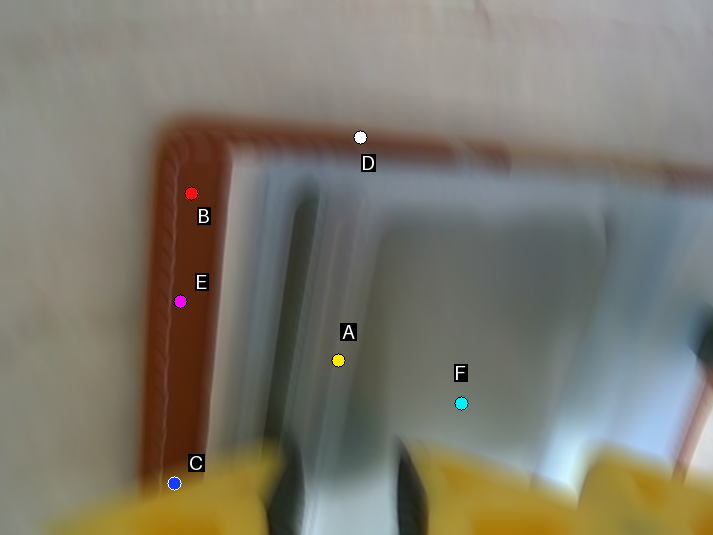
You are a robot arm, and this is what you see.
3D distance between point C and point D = 5 cm.
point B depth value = 8 cm.
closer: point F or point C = Point C.
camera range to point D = 9 cm.
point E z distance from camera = 8 cm.
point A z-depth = 10 cm.
